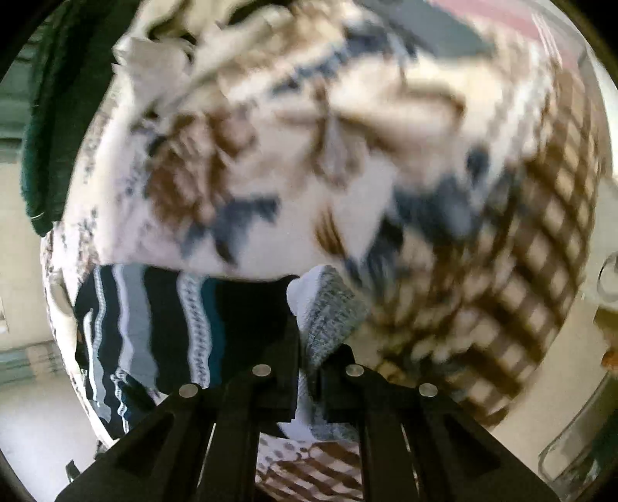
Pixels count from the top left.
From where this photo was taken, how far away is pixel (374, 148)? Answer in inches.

It's 3.1 in away.

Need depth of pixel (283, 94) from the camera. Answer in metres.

Maybe 0.090 m.

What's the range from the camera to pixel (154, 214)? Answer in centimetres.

12.1 cm, roughly.

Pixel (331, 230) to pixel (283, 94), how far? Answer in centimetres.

That's roughly 6.9 cm.

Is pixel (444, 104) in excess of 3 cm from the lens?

Yes

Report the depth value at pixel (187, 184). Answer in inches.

About 4.3 in.

